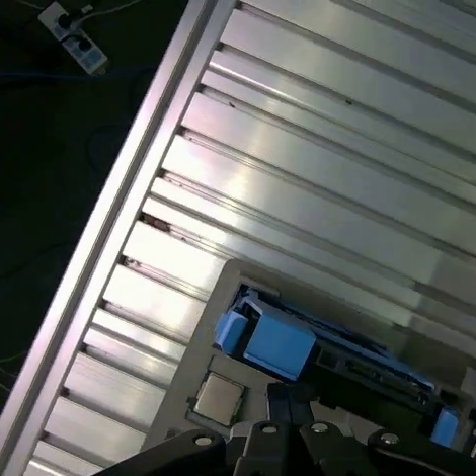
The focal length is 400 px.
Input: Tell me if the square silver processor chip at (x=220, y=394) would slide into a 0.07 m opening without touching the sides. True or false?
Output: True.
